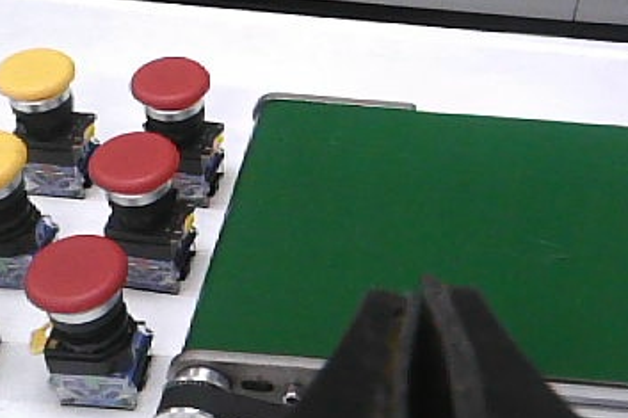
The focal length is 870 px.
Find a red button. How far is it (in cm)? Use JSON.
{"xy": [79, 273], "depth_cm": 33.9}
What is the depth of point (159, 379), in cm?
39.1
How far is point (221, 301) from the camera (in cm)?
33.7
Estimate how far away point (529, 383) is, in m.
0.087
